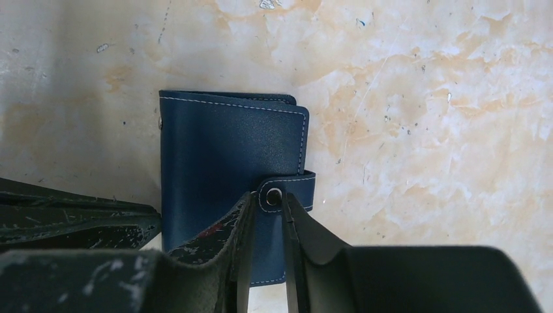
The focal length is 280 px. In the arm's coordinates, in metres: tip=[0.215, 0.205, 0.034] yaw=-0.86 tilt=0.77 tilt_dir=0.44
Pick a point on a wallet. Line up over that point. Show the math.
Wallet: pixel (235, 134)
Spot straight below the gripper: (268, 196)
Offset right in the picture ≈ -0.017 m
Offset up in the picture ≈ 0.033 m
Picture right, in the arm's axes = (cos(yaw), sin(yaw)) = (cos(-0.86), sin(-0.86)) = (0.652, -0.758)
Picture up, in the arm's axes = (-sin(yaw), cos(yaw)) = (0.758, 0.652)
Move = offset right × picture right + offset up × picture up = -0.017 × (0.652, -0.758) + 0.033 × (0.758, 0.652) = (0.014, 0.034) m
Goal = tip + move = (0.215, 0.205) + (0.014, 0.034) = (0.229, 0.239) m
Distance to move = √(0.014² + 0.034²) = 0.037 m
Lined up before the move (within 0.02 m)? 0.037 ≥ 0.02, so no
